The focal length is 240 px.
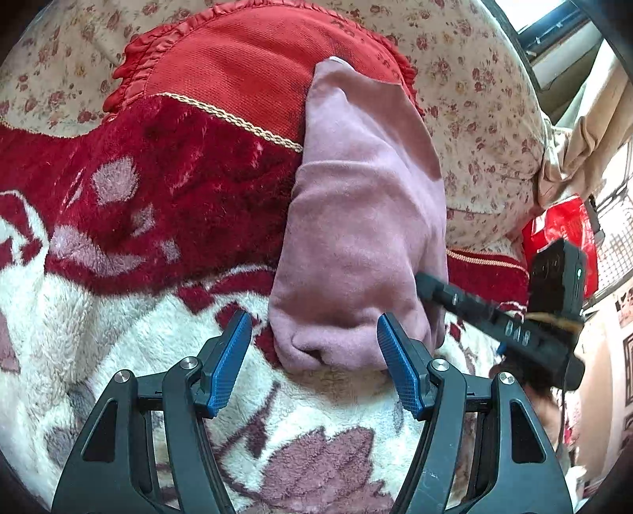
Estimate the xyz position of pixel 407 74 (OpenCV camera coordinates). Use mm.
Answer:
(119, -235, 224)

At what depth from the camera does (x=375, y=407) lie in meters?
0.168

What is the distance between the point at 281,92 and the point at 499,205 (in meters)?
0.613

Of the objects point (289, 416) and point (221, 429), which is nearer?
point (221, 429)

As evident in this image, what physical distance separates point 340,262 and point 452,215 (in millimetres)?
417

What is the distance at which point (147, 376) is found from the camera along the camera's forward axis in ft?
0.228

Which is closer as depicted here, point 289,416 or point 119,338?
point 119,338

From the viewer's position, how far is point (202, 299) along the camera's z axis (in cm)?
13.6

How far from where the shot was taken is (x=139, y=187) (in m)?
0.109

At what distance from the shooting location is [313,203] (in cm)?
14.8

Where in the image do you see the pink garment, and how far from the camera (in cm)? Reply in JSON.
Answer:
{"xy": [364, 222], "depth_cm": 15.0}

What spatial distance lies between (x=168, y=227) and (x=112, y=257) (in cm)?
3.9

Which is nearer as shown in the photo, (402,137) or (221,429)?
(221,429)

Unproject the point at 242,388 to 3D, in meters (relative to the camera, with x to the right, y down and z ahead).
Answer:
(-0.041, 0.075, 0.125)

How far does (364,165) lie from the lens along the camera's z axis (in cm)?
14.9

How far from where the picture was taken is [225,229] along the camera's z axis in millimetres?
150

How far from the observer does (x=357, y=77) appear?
0.540ft

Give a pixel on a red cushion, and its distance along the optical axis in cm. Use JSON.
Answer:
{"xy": [237, 67], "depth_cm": 13.7}

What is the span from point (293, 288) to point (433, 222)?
0.449ft
